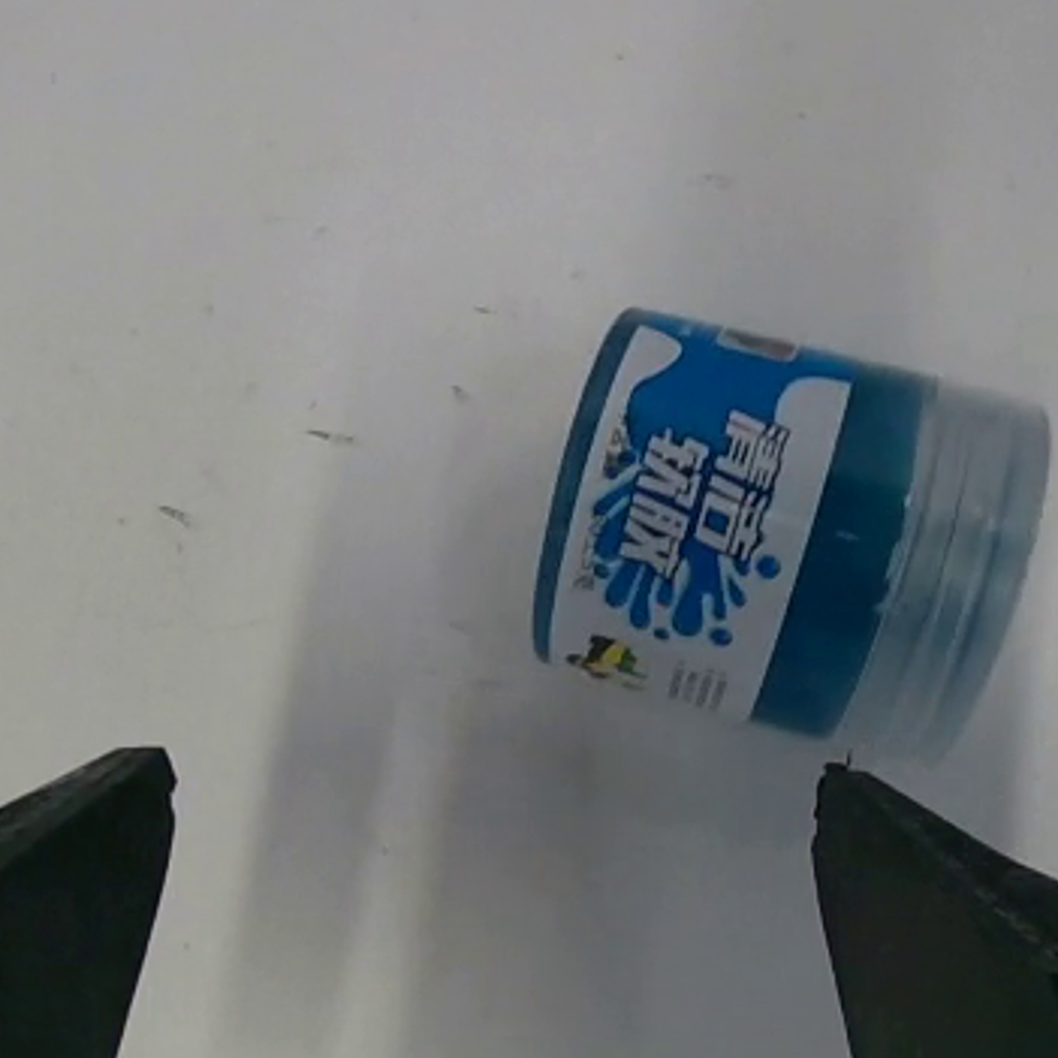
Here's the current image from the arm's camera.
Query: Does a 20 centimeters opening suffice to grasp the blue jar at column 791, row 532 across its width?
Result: yes
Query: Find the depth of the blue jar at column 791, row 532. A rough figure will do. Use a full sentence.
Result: The blue jar at column 791, row 532 lies at roughly 17 centimeters from the camera.
